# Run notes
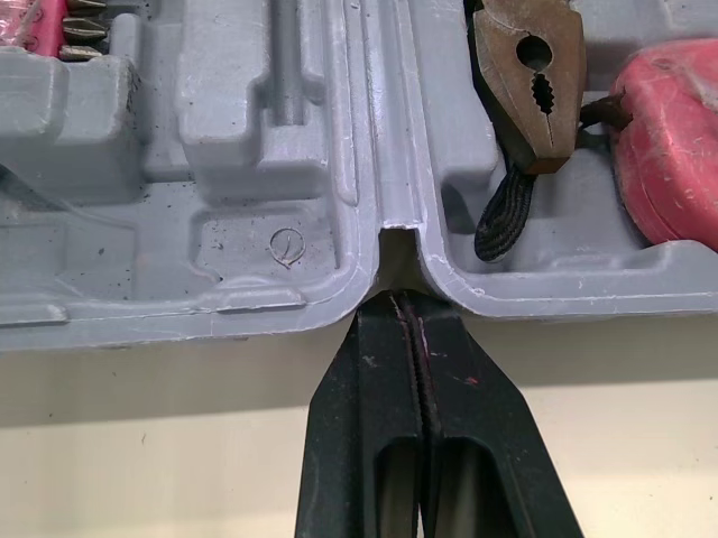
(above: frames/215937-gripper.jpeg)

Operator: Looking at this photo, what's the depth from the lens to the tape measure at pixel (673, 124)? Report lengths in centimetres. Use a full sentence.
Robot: Looking through the camera, the tape measure at pixel (673, 124) is about 9.1 centimetres away.
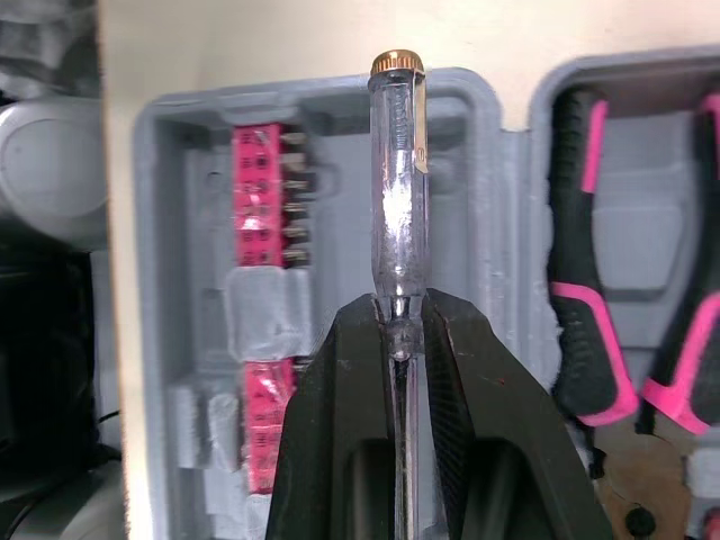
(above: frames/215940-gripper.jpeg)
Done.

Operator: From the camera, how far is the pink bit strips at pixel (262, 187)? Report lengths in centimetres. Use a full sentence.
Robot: The range from the camera to the pink bit strips at pixel (262, 187) is 14.5 centimetres.
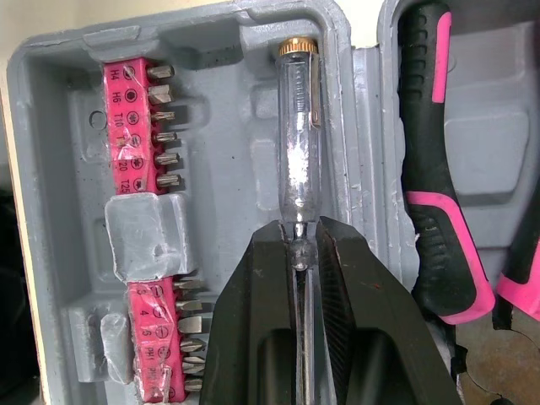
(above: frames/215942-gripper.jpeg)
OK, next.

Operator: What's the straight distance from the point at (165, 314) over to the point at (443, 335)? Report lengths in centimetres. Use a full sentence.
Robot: The Euclidean distance from the point at (165, 314) to the point at (443, 335) measures 9.5 centimetres.
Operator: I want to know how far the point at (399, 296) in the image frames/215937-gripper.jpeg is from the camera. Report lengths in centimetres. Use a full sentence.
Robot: In camera coordinates, the point at (399, 296) in the image frames/215937-gripper.jpeg has a depth of 8.8 centimetres.
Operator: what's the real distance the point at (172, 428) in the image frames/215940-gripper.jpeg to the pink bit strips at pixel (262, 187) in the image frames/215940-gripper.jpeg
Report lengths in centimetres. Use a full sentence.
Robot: distance from the point at (172, 428) in the image frames/215940-gripper.jpeg to the pink bit strips at pixel (262, 187) in the image frames/215940-gripper.jpeg is roughly 9.3 centimetres
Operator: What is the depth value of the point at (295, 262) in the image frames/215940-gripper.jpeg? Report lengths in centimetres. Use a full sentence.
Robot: The estimated depth of the point at (295, 262) in the image frames/215940-gripper.jpeg from the camera is 15.0 centimetres.
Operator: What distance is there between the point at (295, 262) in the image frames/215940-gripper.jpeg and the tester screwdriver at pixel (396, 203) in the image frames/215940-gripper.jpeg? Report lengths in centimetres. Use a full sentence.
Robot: The estimated distance from the tester screwdriver at pixel (396, 203) in the image frames/215940-gripper.jpeg to the point at (295, 262) in the image frames/215940-gripper.jpeg is 6.3 centimetres.
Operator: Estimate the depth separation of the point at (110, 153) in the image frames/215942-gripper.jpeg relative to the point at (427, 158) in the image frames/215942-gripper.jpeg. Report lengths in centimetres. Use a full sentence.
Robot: The front-to-back separation from the point at (427, 158) in the image frames/215942-gripper.jpeg back to the point at (110, 153) in the image frames/215942-gripper.jpeg is 2.5 centimetres.
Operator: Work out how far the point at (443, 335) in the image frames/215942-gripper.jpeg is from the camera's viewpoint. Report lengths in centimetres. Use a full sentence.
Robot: In camera coordinates, the point at (443, 335) in the image frames/215942-gripper.jpeg has a depth of 10.6 centimetres.
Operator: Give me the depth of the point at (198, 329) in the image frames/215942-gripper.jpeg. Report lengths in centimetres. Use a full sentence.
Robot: From where the picture was taken, the point at (198, 329) in the image frames/215942-gripper.jpeg is about 12.2 centimetres away.
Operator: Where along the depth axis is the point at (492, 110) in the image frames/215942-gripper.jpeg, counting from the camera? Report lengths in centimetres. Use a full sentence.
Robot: Seen from the camera, the point at (492, 110) in the image frames/215942-gripper.jpeg lies at a depth of 10.3 centimetres.
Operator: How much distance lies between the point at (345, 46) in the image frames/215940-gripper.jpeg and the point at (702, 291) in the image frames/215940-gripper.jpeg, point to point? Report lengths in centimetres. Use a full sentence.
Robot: distance from the point at (345, 46) in the image frames/215940-gripper.jpeg to the point at (702, 291) in the image frames/215940-gripper.jpeg is roughly 13.6 centimetres
